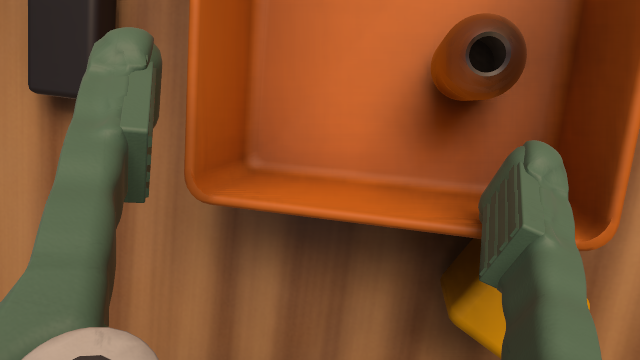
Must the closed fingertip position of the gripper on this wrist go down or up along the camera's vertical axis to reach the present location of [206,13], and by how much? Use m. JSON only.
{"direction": "up", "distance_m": 0.040}

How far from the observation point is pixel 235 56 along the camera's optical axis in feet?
0.598

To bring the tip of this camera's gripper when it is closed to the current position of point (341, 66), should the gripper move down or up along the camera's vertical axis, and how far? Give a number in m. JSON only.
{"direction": "up", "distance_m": 0.034}

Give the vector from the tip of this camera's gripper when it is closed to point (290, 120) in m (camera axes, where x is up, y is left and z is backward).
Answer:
(0.011, 0.018, -0.069)

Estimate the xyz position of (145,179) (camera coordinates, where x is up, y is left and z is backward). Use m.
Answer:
(0.000, 0.039, -0.101)

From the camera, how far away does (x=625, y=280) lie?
19.5cm

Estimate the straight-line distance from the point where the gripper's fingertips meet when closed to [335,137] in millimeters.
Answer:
67

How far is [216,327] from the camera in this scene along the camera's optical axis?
9.12 inches

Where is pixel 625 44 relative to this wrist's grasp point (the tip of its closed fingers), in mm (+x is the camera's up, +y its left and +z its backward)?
(26, -88, -2)

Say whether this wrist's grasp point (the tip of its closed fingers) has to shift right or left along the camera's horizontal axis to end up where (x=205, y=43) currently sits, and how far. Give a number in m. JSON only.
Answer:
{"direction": "left", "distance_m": 0.044}

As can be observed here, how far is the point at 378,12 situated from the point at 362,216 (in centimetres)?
9.3

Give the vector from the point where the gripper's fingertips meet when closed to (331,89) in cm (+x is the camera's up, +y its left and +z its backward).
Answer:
(2.4, 0.0, -6.4)

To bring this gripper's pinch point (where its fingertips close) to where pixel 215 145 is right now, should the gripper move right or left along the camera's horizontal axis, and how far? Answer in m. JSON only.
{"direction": "left", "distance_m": 0.044}

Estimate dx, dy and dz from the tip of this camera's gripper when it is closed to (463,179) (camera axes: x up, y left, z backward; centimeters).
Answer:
(-1.5, -5.7, -6.1)

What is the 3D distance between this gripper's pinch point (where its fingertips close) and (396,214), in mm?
37

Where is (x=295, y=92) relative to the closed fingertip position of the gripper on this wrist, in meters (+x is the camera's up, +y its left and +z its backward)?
(0.023, 0.016, -0.066)

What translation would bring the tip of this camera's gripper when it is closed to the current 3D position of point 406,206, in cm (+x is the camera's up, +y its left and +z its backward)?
(-2.5, -2.6, -2.8)

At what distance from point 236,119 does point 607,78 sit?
0.136m

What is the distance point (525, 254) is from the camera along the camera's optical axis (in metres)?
0.106
